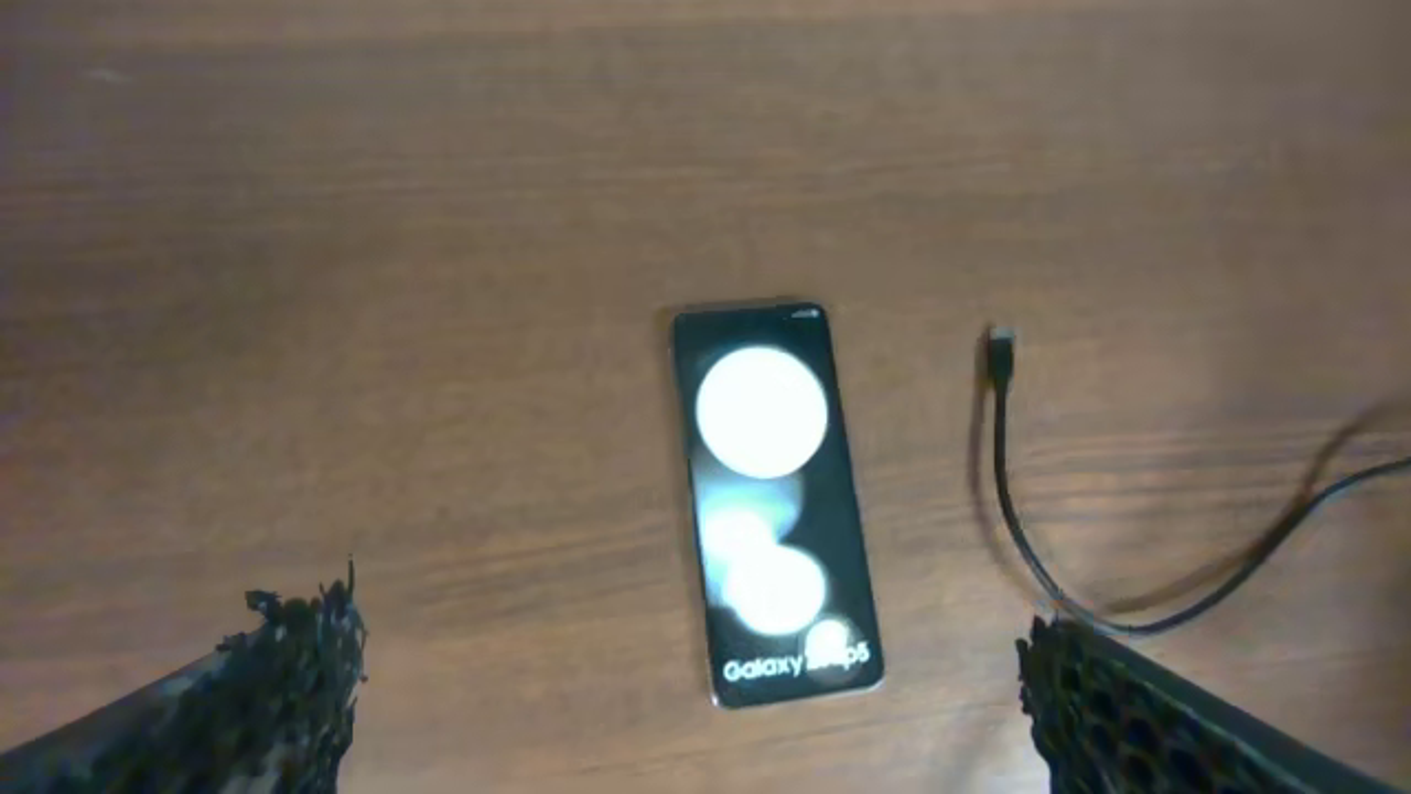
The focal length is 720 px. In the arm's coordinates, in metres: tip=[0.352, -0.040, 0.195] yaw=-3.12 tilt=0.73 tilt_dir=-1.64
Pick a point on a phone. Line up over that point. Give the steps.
Phone: at (781, 554)
Where the gripper would land: (661, 615)
Error right in the picture ~ 0.049 m
Error up in the picture ~ 0.025 m
Picture right, in the arm's axes = (cos(yaw), sin(yaw)) = (cos(-3.12), sin(-3.12)) = (-1.000, -0.022)
Picture up, in the arm's axes = (-sin(yaw), cos(yaw)) = (0.022, -1.000)
Move = error right * picture right + error up * picture up = 0.049 * (-1.000, -0.022) + 0.025 * (0.022, -1.000) = (-0.048, -0.026) m
Goal = tip + move = (0.352, -0.040) + (-0.048, -0.026) = (0.304, -0.066) m
Distance to move = sqrt((-0.048)**2 + (-0.026)**2) = 0.055 m
Lined up already (within 0.02 m)? 0.055 >= 0.02, so no
